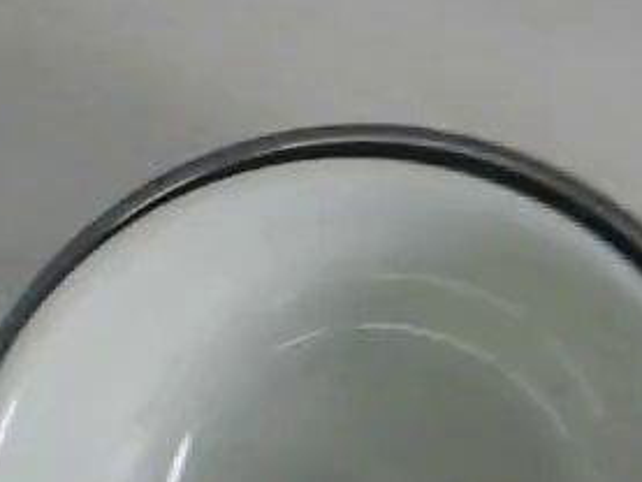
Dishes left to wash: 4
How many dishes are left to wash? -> 4 dishes
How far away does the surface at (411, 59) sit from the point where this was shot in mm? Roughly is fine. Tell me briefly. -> 272 mm.
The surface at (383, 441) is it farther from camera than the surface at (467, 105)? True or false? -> False
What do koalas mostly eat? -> Koalas mostly eat eucalyptus leaves.
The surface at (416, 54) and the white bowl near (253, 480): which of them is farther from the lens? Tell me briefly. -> The surface at (416, 54) is farther.
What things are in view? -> A dark-rimmed bowl on a plain grey surface.
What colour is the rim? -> The rim is dark grey or black.
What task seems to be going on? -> The camera is close over a round, bowl-like object, but the photo doesn't show what the task is.
